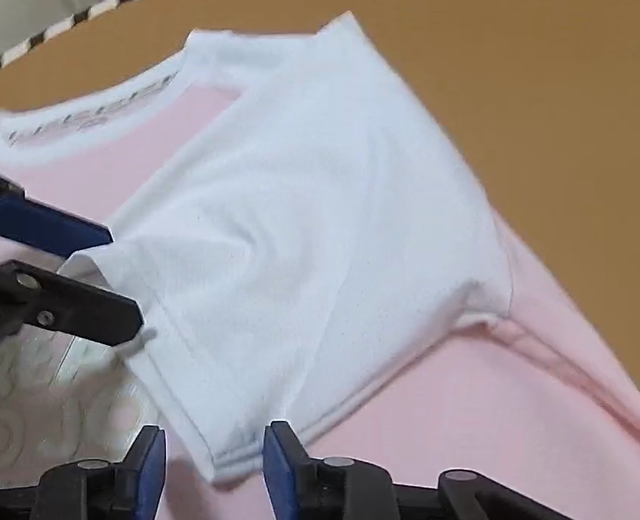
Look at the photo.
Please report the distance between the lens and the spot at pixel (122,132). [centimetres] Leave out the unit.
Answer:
27.3
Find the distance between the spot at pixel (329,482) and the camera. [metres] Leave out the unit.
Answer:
0.097
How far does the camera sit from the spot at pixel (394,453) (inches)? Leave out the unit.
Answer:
6.0
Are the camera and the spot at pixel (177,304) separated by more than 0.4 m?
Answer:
No.
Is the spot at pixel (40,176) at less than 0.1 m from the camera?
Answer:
No.
